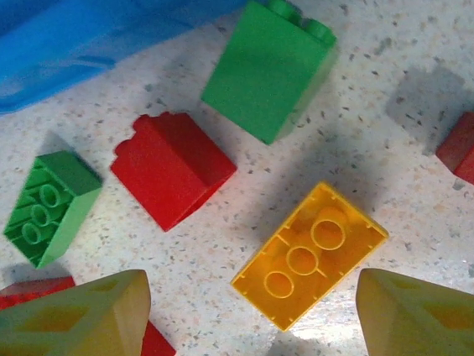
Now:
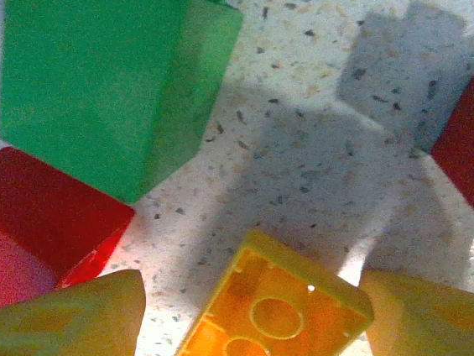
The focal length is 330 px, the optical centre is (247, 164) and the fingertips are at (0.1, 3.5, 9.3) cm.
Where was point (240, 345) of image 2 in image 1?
[298, 254]
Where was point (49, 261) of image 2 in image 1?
[202, 178]
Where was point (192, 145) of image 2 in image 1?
[288, 128]
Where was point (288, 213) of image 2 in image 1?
[340, 180]
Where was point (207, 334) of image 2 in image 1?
[275, 247]
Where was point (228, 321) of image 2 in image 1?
[292, 239]
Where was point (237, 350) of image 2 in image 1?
[295, 257]
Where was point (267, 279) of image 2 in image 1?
[326, 210]
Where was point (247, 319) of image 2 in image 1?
[308, 235]
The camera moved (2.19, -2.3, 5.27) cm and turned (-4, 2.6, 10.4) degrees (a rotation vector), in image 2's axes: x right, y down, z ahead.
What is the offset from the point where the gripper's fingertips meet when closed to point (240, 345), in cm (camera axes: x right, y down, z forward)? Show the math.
Same point in image 1: (298, 254)
Lens distortion: small
With the camera's turn undone = (298, 254) rotated by (4, -2.6, -10.4) degrees = (295, 220)
Disparity in y = 220 - 345 = -125 px
Pixels from centre = 220 - 164 = 56 px
Depth = (focal length · move down - pixels from centre · move ahead) / disparity = (330 · (-2.3) - 56 · 5.27) / (-125) = (-759 - 295.12) / (-125) = -1054.12 / (-125) = 8.4 cm
Right of the camera = (x - centre x) · depth / focal length = (240 - 247) · 8.4 / 330 = -0.2 cm
Down from the camera = (y - centre y) · depth / focal length = (345 - 164) · 8.4 / 330 = 4.6 cm
From the fingertips = (right, down, depth) - fingertips = (-0.2, 4.6, 8.4) - (0.1, 3.5, 9.3) = (-0.3, 1.1, -0.9) cm
Between the fingers? yes
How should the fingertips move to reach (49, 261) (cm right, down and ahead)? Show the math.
Same point in image 1: (202, 178)
Lens distortion: small
With the camera's turn undone = (202, 178) rotated by (4, -2.6, -10.4) degrees = (188, 164)
Disparity in x = 188 - 49 = 139 px
Pixels from centre = 188 - 247 = -59 px
Depth = (focal length · move right - pixels from centre · move ahead) / disparity = (330 · 2.19 - (-59) · 5.27) / 139 = (722.7 - (-310.93)) / 139 = 1033.63 / 139 = 7.4 cm
Right of the camera = (x - centre x) · depth / focal length = (49 - 247) · 7.4 / 330 = -4.4 cm
Down from the camera = (y - centre y) · depth / focal length = (261 - 164) · 7.4 / 330 = 2.2 cm
From the fingertips = (right, down, depth) - fingertips = (-4.4, 2.2, 7.4) - (0.1, 3.5, 9.3) = (-4.5, -1.3, -1.9) cm
Between the fingers? no
